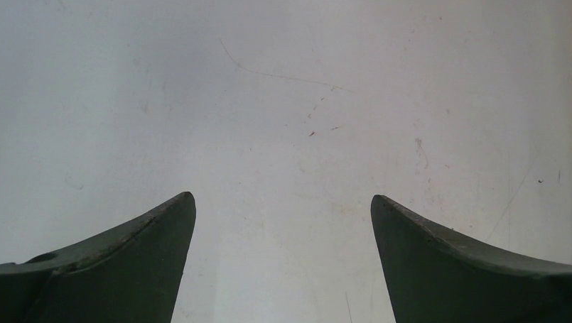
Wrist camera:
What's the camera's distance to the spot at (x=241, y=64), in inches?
about 13.0 in
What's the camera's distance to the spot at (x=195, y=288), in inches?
about 11.6 in
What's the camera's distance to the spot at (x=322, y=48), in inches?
about 14.3 in
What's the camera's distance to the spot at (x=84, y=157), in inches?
about 10.8 in
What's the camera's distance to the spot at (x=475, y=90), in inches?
about 17.4 in
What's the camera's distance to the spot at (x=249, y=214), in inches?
about 12.5 in
